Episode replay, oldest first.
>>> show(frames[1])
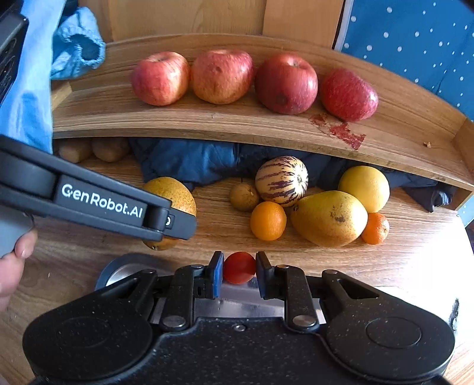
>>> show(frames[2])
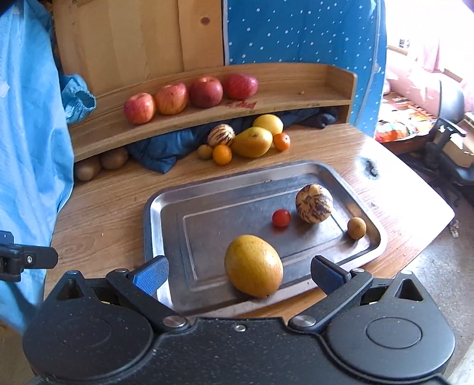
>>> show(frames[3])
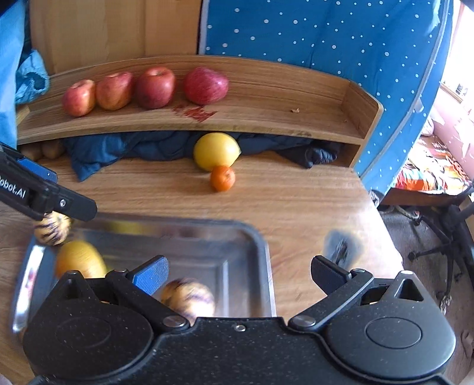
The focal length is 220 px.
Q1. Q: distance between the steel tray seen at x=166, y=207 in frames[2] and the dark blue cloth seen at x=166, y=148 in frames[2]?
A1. 12.4 centimeters.

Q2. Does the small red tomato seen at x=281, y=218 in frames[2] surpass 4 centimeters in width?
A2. Nope.

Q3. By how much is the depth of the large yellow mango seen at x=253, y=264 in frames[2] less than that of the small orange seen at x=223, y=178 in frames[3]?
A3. 8.7 centimeters.

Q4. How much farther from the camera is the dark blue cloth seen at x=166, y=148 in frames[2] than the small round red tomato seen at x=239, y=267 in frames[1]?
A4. 24.0 centimeters.

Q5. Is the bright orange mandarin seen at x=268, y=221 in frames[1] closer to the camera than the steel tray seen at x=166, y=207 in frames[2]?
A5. Yep.

